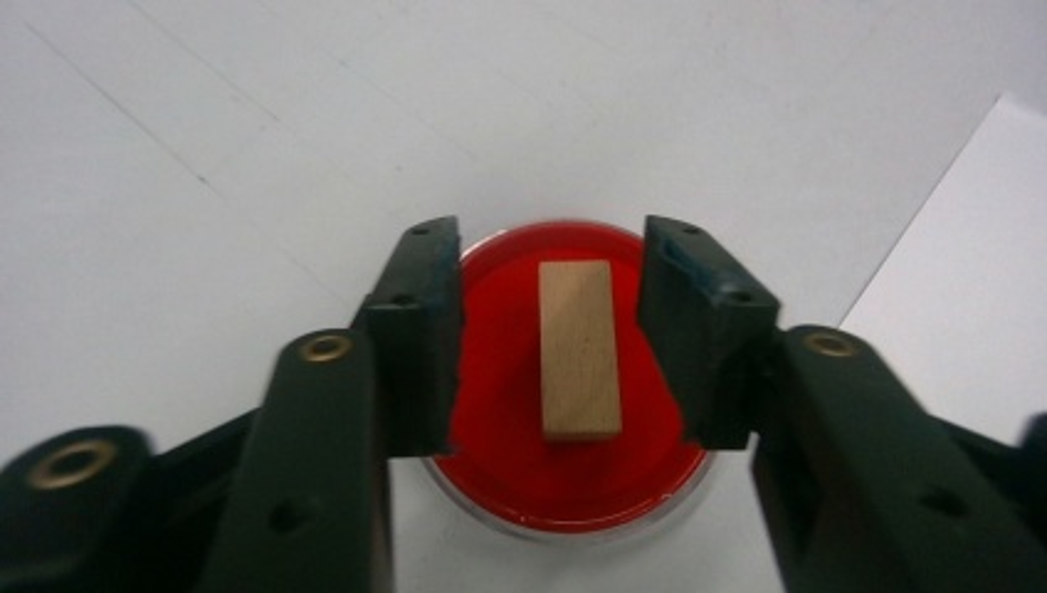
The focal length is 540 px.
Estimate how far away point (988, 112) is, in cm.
16.5
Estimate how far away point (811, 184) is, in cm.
15.9
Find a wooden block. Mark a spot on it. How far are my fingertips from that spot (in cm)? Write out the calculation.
Where the fingertips would meet: at (547, 273), depth ≈ 10.8 cm
Wooden block: at (581, 349), depth ≈ 10.5 cm
Ahead = object depth - fingertip depth = 10.5 - 10.8 = -0.3 cm
Right of the fingertips ≈ 0.7 cm
Down from the fingertips ≈ 1.5 cm
Total distance = √(ahead² + right² + down²) = √((-0.3)² + 0.7² + 1.5²) = 1.7 cm
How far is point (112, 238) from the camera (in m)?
0.16
